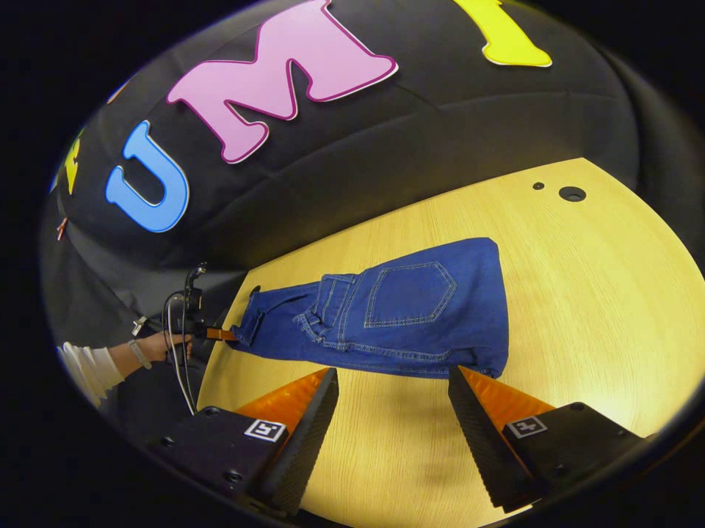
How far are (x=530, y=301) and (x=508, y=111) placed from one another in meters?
0.382

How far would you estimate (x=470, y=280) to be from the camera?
281 mm

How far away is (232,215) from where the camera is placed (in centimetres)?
54.1

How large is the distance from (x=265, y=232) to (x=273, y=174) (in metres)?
0.220

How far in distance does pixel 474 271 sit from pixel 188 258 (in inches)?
34.19

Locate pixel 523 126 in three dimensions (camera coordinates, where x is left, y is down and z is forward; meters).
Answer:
(-0.314, -0.310, 0.284)

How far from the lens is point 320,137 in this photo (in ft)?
1.203

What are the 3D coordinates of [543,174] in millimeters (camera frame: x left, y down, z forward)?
(-391, -224, 337)

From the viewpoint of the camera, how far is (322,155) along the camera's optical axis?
402mm

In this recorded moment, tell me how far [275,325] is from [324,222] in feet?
1.017

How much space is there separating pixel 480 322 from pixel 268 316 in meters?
0.494

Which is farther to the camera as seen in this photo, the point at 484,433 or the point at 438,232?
the point at 438,232

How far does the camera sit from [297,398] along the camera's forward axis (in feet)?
0.343

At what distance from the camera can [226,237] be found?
0.621m

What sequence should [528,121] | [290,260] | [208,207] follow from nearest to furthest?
[528,121] < [208,207] < [290,260]

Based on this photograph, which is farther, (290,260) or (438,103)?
(290,260)

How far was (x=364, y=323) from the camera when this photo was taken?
33.7cm

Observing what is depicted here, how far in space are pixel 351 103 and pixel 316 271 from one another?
432 mm

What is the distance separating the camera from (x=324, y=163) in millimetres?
418

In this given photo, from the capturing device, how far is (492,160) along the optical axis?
0.374 metres

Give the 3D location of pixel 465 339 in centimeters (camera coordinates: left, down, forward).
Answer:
(-13.2, 10.1, 24.0)

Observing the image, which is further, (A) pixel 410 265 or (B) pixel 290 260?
(B) pixel 290 260

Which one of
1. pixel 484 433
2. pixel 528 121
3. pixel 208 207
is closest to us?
pixel 484 433
